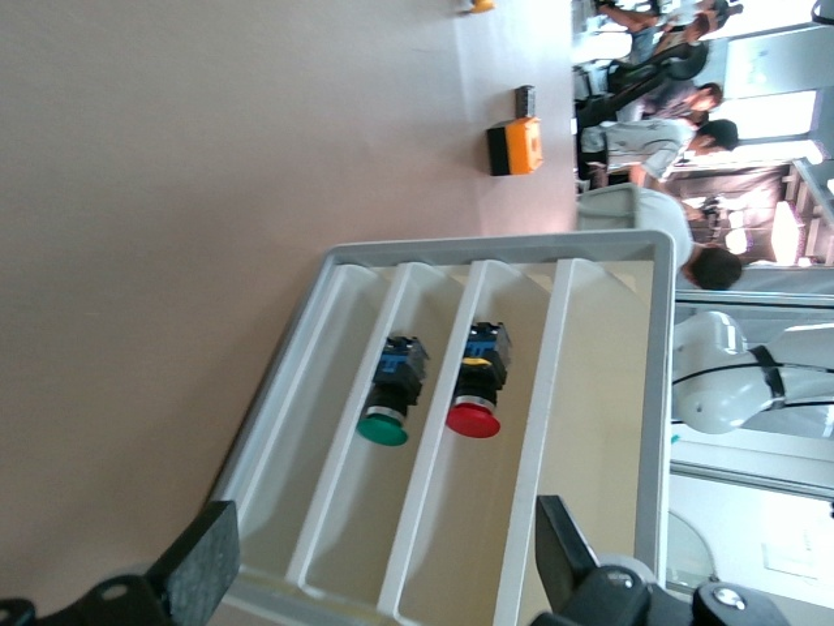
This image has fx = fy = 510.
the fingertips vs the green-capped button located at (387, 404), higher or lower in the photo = Lower.
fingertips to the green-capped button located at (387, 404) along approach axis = 20 cm.
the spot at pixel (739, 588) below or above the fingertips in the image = Below.
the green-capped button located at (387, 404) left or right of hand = Left.
